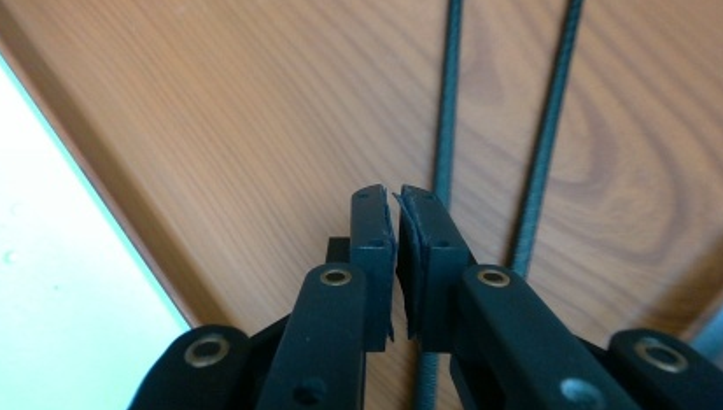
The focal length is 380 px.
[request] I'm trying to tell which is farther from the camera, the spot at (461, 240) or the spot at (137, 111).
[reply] the spot at (137, 111)
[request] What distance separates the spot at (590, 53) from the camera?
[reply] 13.6 centimetres
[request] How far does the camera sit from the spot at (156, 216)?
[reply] 11.7 centimetres
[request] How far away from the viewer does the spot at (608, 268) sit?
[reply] 12.1 centimetres
